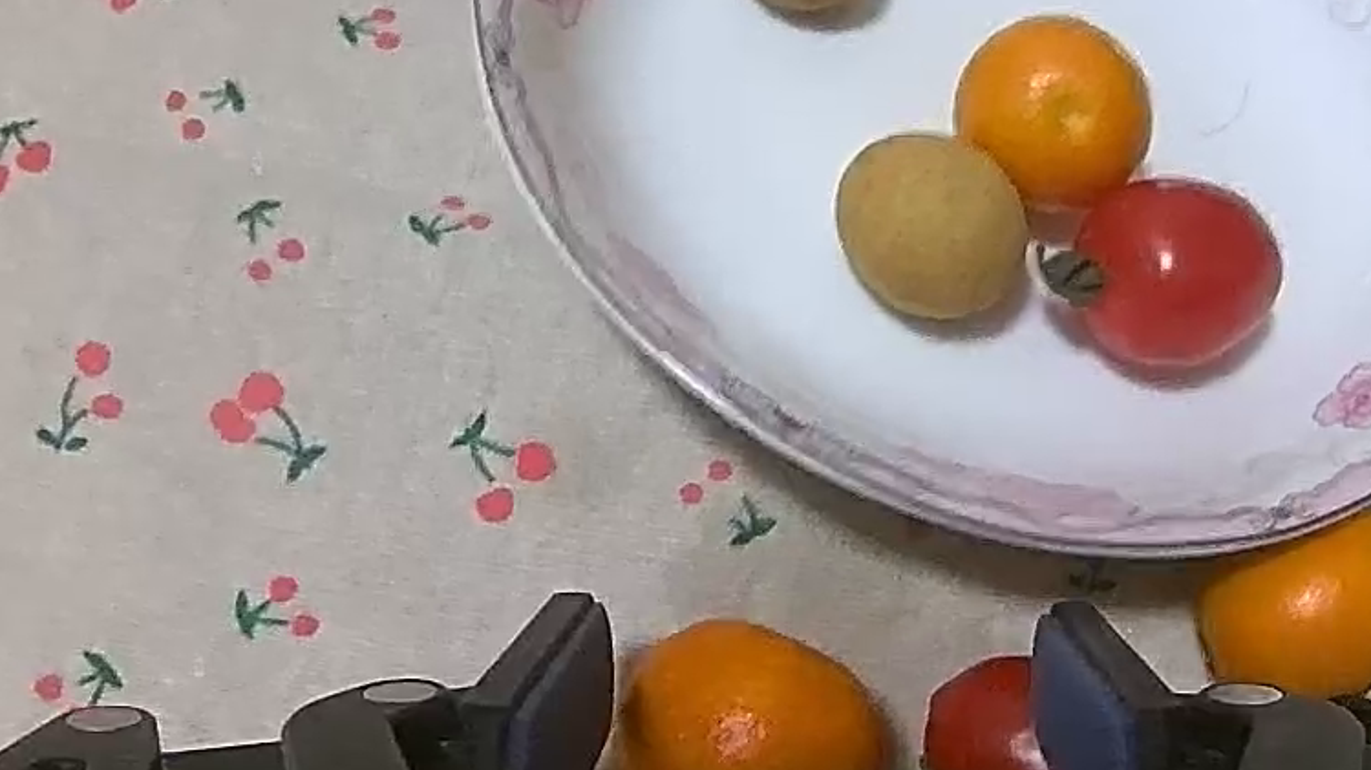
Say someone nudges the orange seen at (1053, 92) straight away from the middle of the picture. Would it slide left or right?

Right.

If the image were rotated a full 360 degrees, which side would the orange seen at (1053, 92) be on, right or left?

Right.

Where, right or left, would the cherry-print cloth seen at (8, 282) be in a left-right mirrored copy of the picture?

Right.

